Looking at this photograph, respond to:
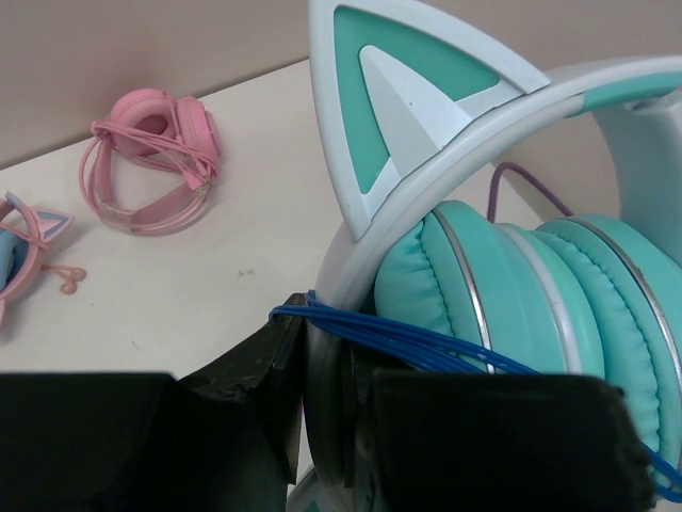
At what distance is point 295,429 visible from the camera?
0.359ft

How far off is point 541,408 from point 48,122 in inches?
27.77

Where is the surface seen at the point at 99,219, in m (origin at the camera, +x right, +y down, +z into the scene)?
(-0.330, -0.055, 0.567)

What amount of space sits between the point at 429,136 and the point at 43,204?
65.4 cm

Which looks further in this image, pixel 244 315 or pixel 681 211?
pixel 244 315

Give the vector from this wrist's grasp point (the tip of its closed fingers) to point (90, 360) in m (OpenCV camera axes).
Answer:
(-0.307, 0.108, 0.368)

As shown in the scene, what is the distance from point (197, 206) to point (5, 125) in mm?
252

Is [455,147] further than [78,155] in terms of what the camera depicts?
No

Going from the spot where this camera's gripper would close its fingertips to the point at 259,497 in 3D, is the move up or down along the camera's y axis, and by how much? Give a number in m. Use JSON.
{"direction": "down", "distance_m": 0.026}

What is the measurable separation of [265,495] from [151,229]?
567 mm

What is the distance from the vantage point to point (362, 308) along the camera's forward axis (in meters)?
0.100

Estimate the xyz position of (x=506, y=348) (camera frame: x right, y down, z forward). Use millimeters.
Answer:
(33, 18, 84)

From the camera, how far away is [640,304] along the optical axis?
0.095 metres

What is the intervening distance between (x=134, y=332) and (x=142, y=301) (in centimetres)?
4.3

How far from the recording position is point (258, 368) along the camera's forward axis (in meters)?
0.082

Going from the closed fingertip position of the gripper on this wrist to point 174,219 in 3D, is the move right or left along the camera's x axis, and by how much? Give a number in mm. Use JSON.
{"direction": "left", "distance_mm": 222}

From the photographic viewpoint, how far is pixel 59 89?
53.4 cm

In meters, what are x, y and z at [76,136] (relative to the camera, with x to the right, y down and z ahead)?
(-0.395, -0.185, 0.618)

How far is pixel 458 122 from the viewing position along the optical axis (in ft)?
0.283

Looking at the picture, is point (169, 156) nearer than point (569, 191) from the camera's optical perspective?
Yes

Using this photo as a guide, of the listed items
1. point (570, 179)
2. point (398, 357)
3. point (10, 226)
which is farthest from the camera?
point (570, 179)

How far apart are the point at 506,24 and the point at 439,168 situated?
81.2 centimetres

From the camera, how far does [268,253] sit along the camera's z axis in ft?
2.112

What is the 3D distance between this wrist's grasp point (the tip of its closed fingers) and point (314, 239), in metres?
0.530

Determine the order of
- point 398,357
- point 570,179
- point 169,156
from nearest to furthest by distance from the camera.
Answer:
point 398,357
point 169,156
point 570,179

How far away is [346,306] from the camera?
0.099 m

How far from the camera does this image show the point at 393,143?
0.087 m
